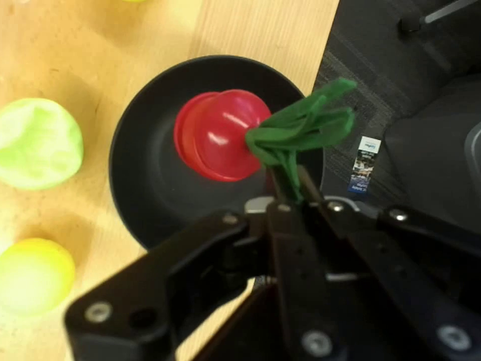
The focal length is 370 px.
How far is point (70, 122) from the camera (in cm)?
27.7
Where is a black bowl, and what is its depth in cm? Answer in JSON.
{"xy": [164, 196], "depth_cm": 33.2}
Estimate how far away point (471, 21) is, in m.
1.422
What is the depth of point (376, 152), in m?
1.445
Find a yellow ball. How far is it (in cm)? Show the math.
Position in the image: (32, 269)
Edge pixels: (14, 313), (50, 240)
Size in pixels = sqrt((50 - 14)^2 + (313 - 240)^2) = 81 px
Real size: about 5.9 cm
Depth = focal length * real size / size in pixels = 370 * 5.9 / 81 = 27.0 cm
